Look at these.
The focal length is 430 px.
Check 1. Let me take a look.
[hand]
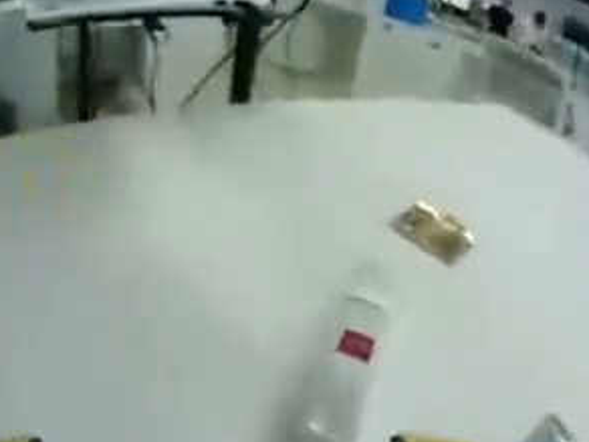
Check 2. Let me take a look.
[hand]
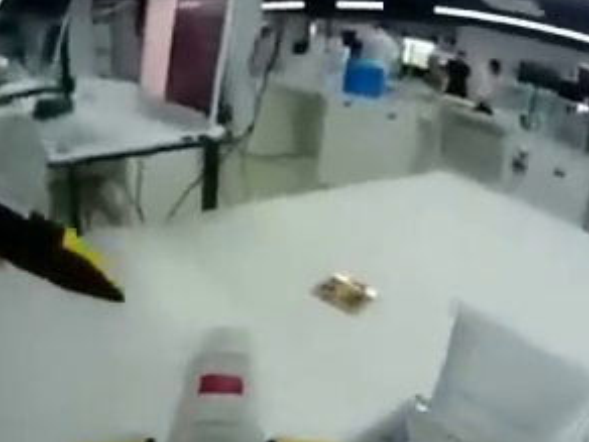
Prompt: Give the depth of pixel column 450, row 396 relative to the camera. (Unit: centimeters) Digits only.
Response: 13.6

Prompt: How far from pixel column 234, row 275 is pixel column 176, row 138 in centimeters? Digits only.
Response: 22.9

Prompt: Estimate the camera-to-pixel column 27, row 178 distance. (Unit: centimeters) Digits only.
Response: 154.3

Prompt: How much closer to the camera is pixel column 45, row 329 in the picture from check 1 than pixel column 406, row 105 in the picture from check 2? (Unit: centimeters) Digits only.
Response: 249.9

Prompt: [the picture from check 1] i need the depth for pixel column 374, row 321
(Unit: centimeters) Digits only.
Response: 19.4

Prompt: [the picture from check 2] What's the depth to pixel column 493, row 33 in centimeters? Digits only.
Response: 408.9

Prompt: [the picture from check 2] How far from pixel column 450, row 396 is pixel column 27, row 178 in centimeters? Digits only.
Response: 184.5

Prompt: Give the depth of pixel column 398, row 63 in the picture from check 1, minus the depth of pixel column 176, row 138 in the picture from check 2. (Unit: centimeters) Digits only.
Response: 193.3

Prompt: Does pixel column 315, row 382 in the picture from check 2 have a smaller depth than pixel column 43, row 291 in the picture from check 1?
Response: no

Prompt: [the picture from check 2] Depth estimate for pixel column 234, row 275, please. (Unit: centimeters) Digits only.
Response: 51.3

